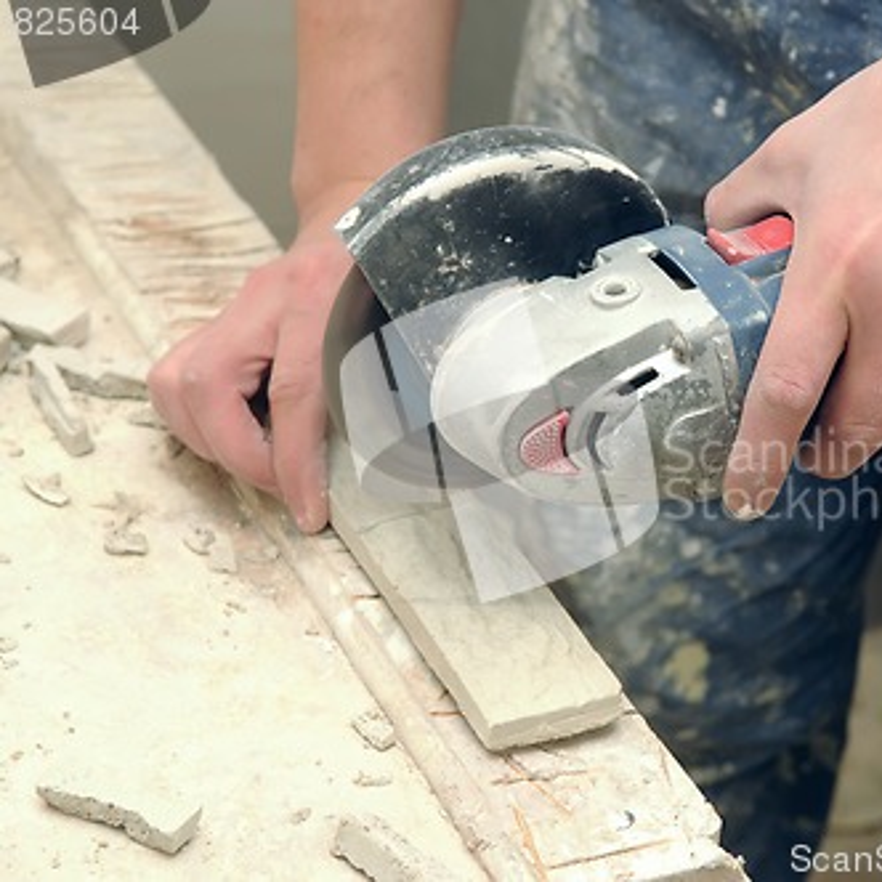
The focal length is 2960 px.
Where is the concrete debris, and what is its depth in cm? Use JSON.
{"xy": [128, 819], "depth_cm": 97.3}
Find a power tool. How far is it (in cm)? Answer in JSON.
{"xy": [644, 312], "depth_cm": 96.4}
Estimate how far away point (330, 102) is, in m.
1.20
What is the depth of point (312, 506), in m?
1.11
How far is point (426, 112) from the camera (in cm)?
122.1
